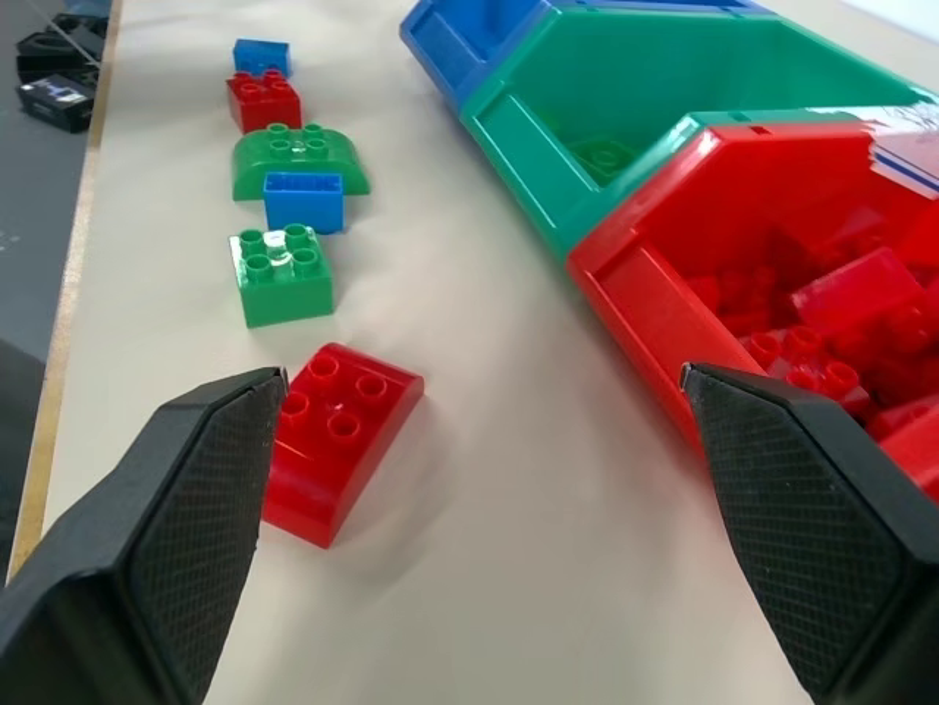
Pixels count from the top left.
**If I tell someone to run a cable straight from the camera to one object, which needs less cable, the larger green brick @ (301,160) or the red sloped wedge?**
the red sloped wedge

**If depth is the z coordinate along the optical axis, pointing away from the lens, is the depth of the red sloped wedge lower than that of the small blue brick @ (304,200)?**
yes

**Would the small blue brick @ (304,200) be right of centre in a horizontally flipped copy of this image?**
yes

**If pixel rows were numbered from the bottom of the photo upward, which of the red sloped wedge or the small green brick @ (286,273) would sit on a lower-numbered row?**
the red sloped wedge

